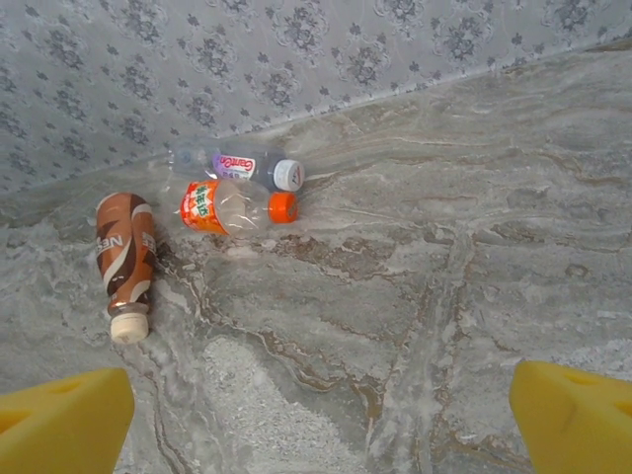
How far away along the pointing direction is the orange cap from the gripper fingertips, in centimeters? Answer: 27.4 centimetres.
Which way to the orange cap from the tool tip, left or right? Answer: Left.
